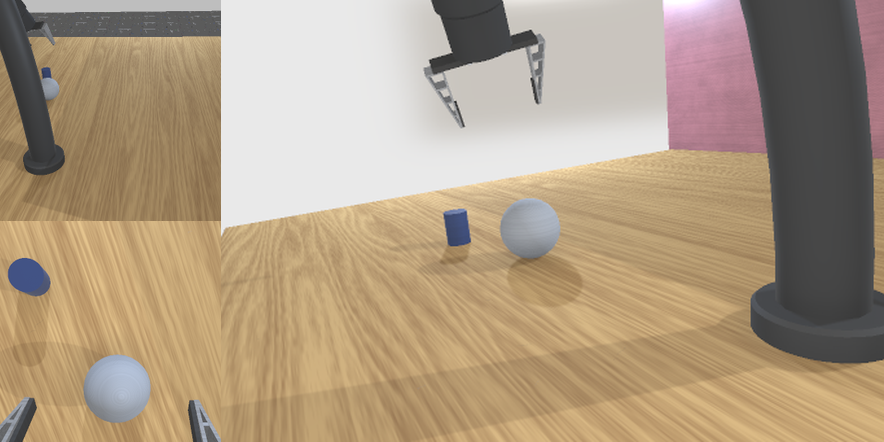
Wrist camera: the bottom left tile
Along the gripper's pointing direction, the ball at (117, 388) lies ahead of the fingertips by 7.3 cm.
